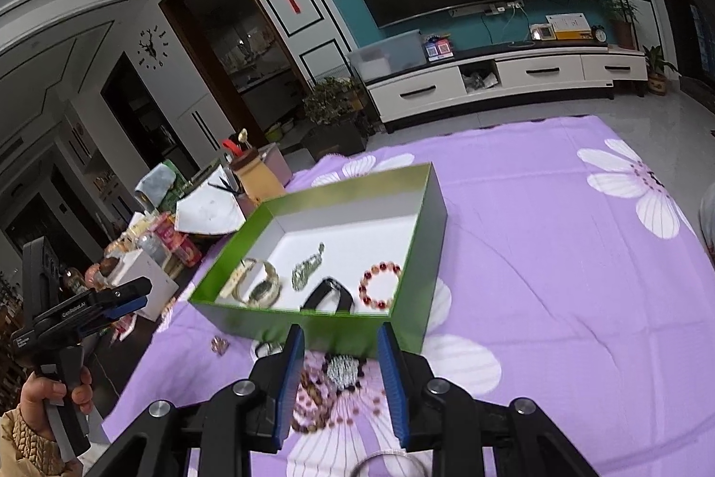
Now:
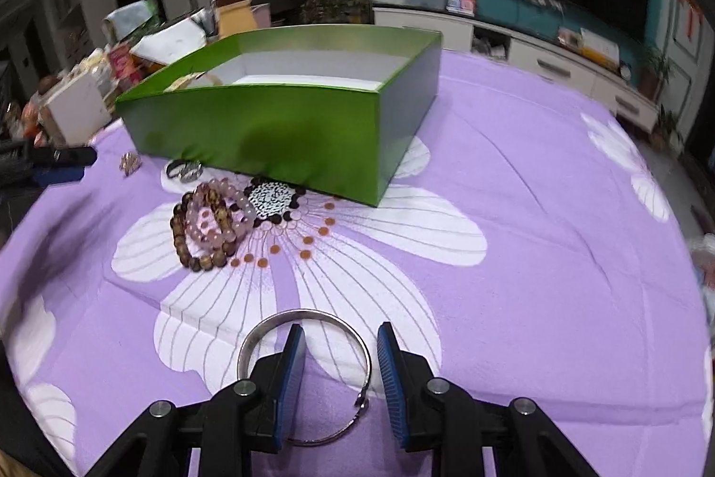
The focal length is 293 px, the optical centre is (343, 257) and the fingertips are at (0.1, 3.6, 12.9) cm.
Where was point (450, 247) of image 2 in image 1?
[473, 380]
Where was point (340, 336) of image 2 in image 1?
[407, 461]
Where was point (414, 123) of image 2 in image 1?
[434, 265]
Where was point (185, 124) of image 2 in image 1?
[254, 311]
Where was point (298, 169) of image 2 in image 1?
[357, 342]
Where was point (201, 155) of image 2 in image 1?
[278, 336]
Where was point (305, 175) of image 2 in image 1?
[363, 346]
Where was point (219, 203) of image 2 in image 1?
[308, 383]
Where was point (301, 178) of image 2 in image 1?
[361, 349]
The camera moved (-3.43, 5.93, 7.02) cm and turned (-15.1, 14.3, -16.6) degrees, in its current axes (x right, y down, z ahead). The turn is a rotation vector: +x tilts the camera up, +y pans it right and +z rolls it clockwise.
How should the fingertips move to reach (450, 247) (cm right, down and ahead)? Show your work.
In image 1: (473, 380)
Lens distortion: too large to triangulate
Depth by eye ≈ 14.9 cm
Right of the camera ≈ 5.7 cm
Down from the camera ≈ -0.6 cm
Offset = (right, down, depth) - fingertips = (5.7, -0.6, 14.9) - (0.1, 3.6, 12.9) = (5.6, -4.2, 2.0) cm
Between the fingers? no
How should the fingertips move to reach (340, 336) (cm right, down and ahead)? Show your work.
In image 1: (407, 461)
Lens distortion: large, but it has little effect on this depth
Corrected for the turn = (407, 461) rotated by (15.1, -14.3, 16.6) degrees = (288, 361)
Shift in x = 288 - 340 = -52 px
Pixels from centre = 288 - 343 = -55 px
Depth = (focal length * move right - pixels from centre * move ahead) / shift = (293 * (-3.43) - (-55) * 7.02) / (-52) = (-1004.99 - (-386.1)) / (-52) = -618.89 / (-52) = 11.9 cm
Right of the camera = (x - centre x) * depth / focal length = (340 - 343) * 11.9 / 293 = -0.1 cm
Down from the camera = (y - centre y) * depth / focal length = (336 - 257) * 11.9 / 293 = 3.2 cm
Offset = (right, down, depth) - fingertips = (-0.1, 3.2, 11.9) - (0.1, 3.6, 12.9) = (-0.2, -0.4, -1.0) cm
Between the fingers? yes
